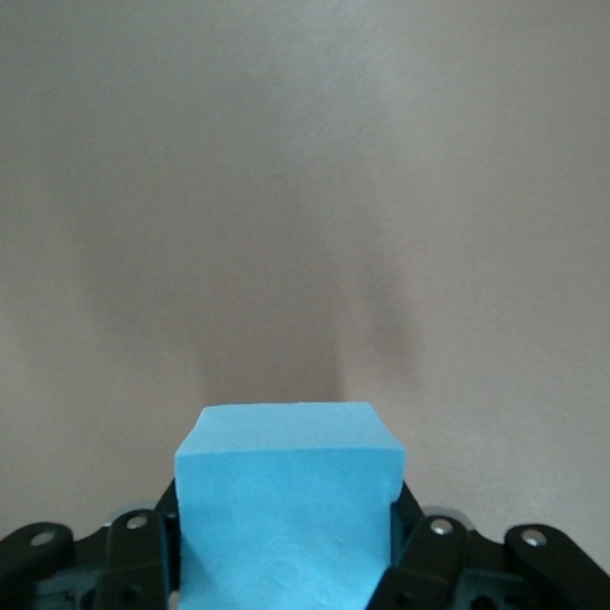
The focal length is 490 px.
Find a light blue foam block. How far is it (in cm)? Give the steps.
Position in the image: (286, 488)
Endpoints: (179, 506), (389, 506)
Size in pixels = 389 - 179 = 210 px
Real size ~ 5.3 cm
Depth = focal length * real size / size in pixels = 490 * 5.3 / 210 = 12.4 cm
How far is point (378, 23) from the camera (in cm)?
21.8
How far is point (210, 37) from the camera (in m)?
0.227
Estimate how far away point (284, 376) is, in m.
0.226
